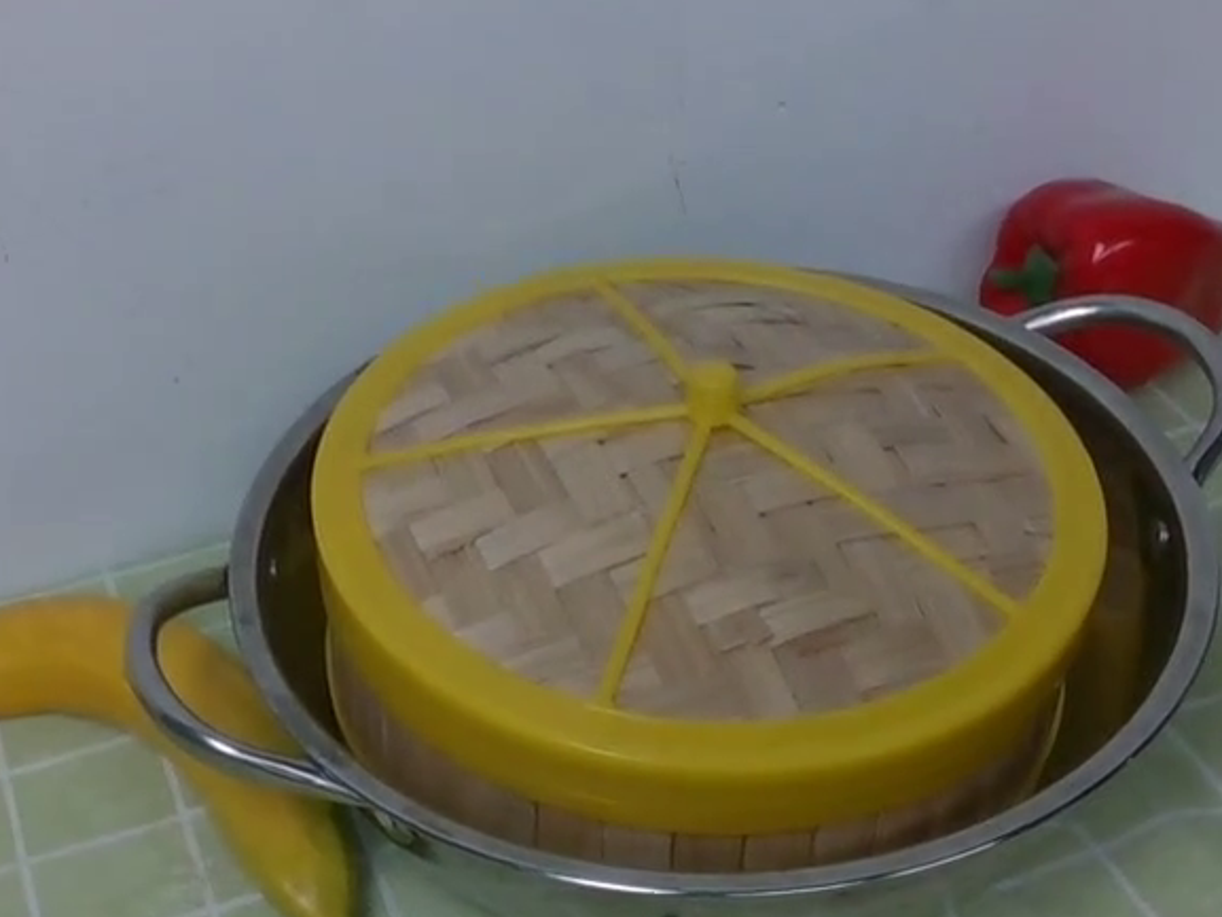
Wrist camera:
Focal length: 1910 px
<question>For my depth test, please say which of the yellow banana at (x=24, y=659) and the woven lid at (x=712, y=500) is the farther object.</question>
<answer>The yellow banana.</answer>
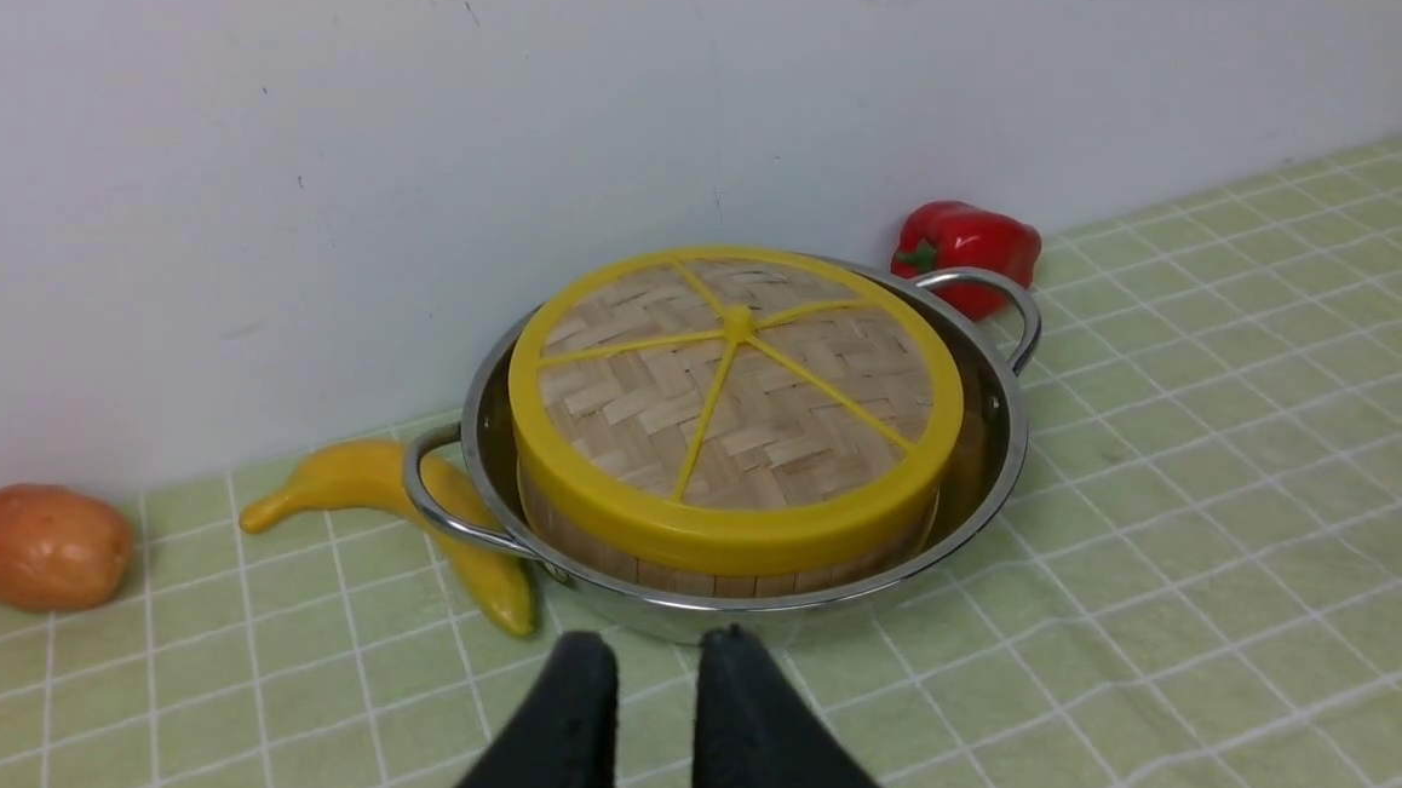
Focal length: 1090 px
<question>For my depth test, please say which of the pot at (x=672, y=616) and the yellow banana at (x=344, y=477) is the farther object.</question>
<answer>The yellow banana.</answer>
